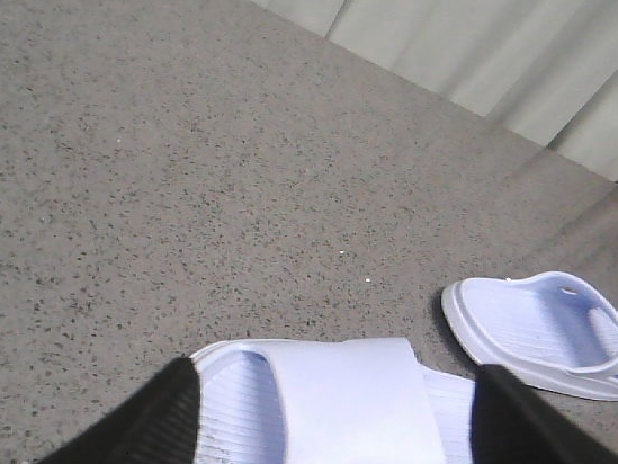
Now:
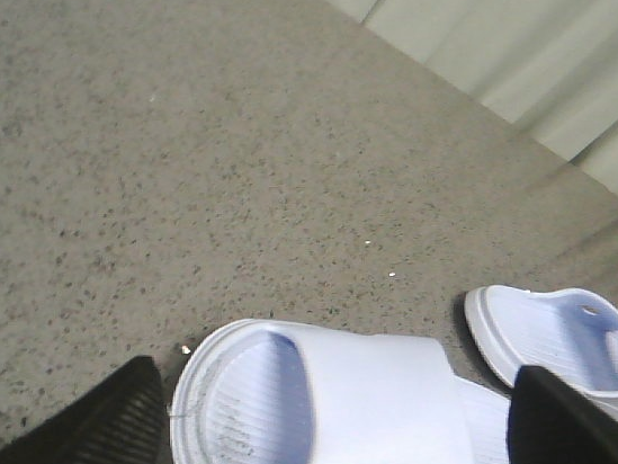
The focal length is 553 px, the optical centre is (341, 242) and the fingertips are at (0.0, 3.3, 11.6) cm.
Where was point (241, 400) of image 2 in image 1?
[218, 419]
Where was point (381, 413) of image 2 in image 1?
[351, 415]
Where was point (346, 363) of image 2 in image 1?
[316, 371]
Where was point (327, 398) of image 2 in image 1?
[297, 407]
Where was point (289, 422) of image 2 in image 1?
[268, 434]
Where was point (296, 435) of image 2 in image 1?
[276, 445]
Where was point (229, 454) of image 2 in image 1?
out of view
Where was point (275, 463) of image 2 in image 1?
out of view
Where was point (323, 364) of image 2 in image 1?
[294, 375]
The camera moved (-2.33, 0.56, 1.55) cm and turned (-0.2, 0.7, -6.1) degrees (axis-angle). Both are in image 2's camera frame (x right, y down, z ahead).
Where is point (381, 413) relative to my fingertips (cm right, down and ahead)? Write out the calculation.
In image 1: (351, 415)
Lens distortion: small
Without the rotation = (351, 415) rotated by (0.2, -0.7, 6.1) degrees = (326, 413)
Disparity in x = 326 − 381 = -55 px
Pixels from centre = 326 − 341 = -15 px
Depth = (focal length × move right − pixels from centre × move ahead) ÷ disparity = (553 × (-2.33) − (-15) × 1.55) ÷ (-55) = (-1288.49 − (-23.25)) ÷ (-55) = -1265.24 ÷ (-55) = 23.0 cm
Right of the camera = (x − centre x) × depth ÷ focal length = (381 − 341) × 23.0 ÷ 553 = 1.7 cm
Down from the camera = (y − centre y) × depth ÷ focal length = (413 − 242) × 23.0 ÷ 553 = 7.1 cm
From the fingertips = (right, down, depth) − fingertips = (1.7, 7.1, 23.0) − (0.0, 3.3, 11.6) = (1.7, 3.8, 11.4) cm
Is that point where the fingertips would close? no
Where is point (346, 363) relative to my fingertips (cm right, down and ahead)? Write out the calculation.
In image 1: (316, 371)
Lens distortion: small
Without the rotation = (316, 371) rotated by (0.2, -0.7, 6.1) degrees = (296, 365)
Disparity in x = 296 − 346 = -50 px
Pixels from centre = 296 − 341 = -45 px
Depth = (focal length × move right − pixels from centre × move ahead) ÷ disparity = (553 × (-2.33) − (-45) × 1.55) ÷ (-50) = (-1288.49 − (-69.75)) ÷ (-50) = -1218.74 ÷ (-50) = 24.4 cm
Right of the camera = (x − centre x) × depth ÷ focal length = (346 − 341) × 24.4 ÷ 553 = 0.2 cm
Down from the camera = (y − centre y) × depth ÷ focal length = (363 − 242) × 24.4 ÷ 553 = 5.3 cm
From the fingertips = (right, down, depth) − fingertips = (0.2, 5.3, 24.4) − (0.0, 3.3, 11.6) = (0.2, 2.0, 12.8) cm
Is that point where the fingertips would close? no
